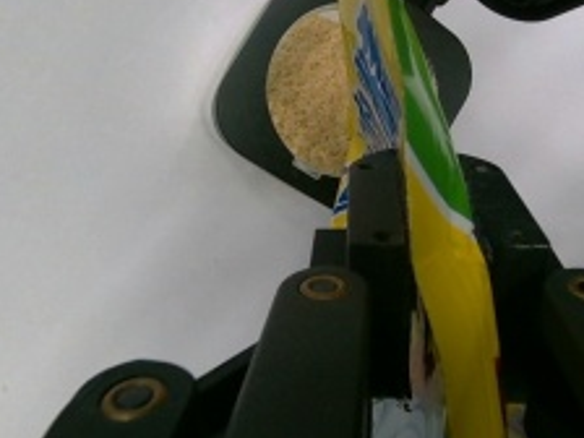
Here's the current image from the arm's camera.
1. Distance of the black square dish at (248, 102) from the lens? Round it.
18 cm
2. How far is it from the spot at pixel (569, 131) over to the black square dish at (248, 102)? Round it.
21 cm
3. Estimate the real-world distance between the spot at pixel (567, 379) and the spot at pixel (136, 110). Round it.
22 cm
4. What's the z-distance of the spot at pixel (181, 212) from the camera? Round it.
26 cm
5. Of the spot at pixel (136, 110) and the spot at pixel (194, 423), which one is farther from the camera?
the spot at pixel (136, 110)
6. how far apart the spot at pixel (194, 423) and the spot at pixel (69, 329)
Round it.
21 cm
7. Calculate the distance from the spot at pixel (181, 212) to the spot at pixel (142, 116). Round it.
5 cm
8. Please determine whether the spot at pixel (567, 379) is closer to the camera than the spot at pixel (569, 131).
yes
